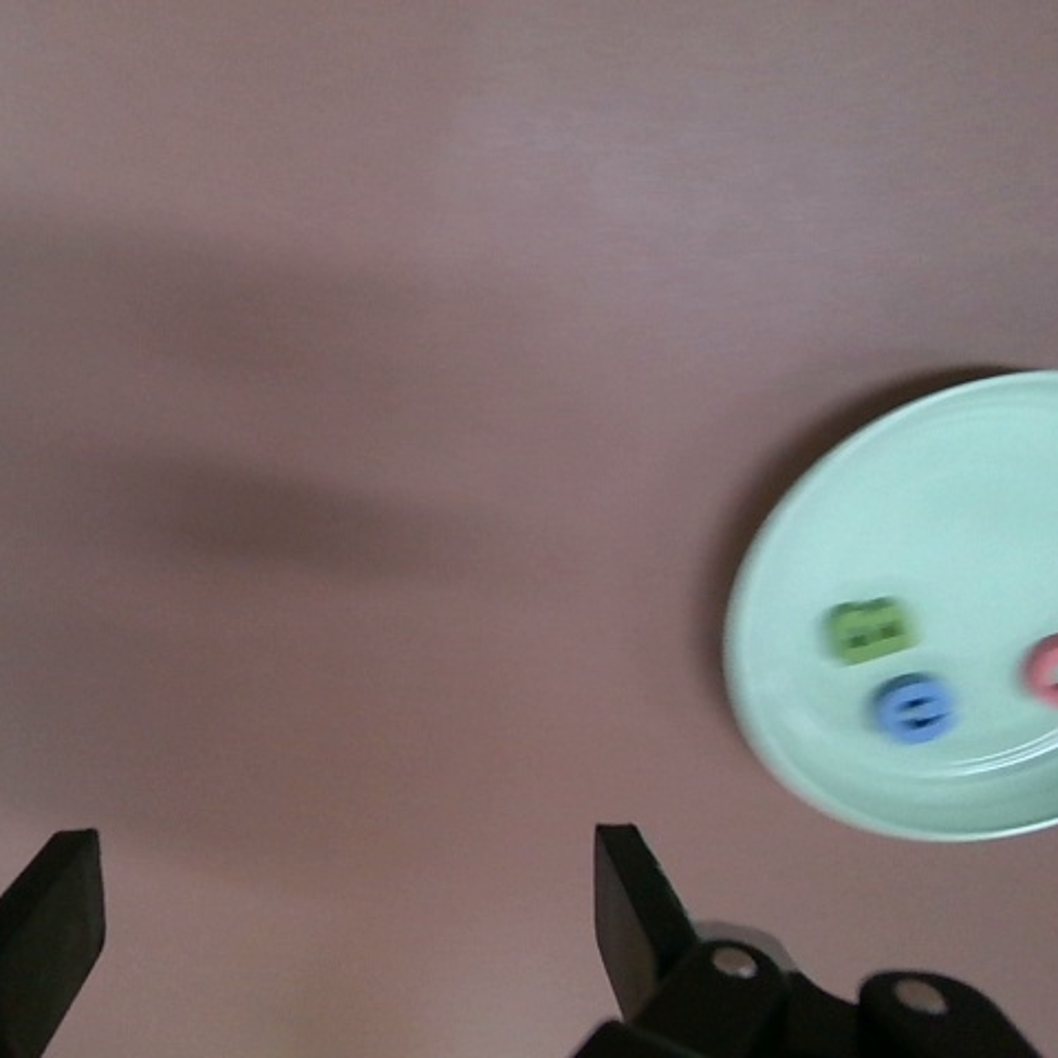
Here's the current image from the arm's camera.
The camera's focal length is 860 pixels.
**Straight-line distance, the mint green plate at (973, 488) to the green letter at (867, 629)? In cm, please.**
About 6.9 centimetres

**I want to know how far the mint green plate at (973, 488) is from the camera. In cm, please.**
About 33.4 centimetres

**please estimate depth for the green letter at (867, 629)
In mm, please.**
About 354 millimetres

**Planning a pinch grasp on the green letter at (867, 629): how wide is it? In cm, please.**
About 3.4 centimetres

